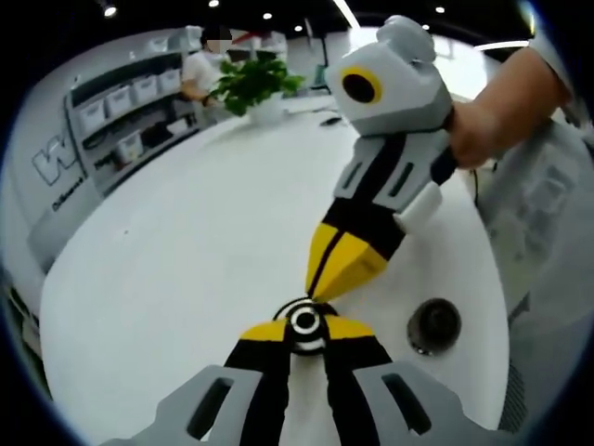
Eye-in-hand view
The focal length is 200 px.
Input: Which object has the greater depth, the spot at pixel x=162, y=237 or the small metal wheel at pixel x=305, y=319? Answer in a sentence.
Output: As for the spot at pixel x=162, y=237 and the small metal wheel at pixel x=305, y=319, the farther away is the spot at pixel x=162, y=237.
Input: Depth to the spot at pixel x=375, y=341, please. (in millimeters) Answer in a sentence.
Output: In this image, the depth of the spot at pixel x=375, y=341 is roughly 73 millimeters.
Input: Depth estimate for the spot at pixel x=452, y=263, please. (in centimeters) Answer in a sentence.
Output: The spot at pixel x=452, y=263 lies at roughly 15.3 centimeters from the camera.
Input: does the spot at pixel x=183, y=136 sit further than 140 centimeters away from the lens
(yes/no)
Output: Yes
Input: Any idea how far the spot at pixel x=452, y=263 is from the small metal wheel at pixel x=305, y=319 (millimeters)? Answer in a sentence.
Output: A string stretched from the spot at pixel x=452, y=263 to the small metal wheel at pixel x=305, y=319 would measure 151 millimeters.
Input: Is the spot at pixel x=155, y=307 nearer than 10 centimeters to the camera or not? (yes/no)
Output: No
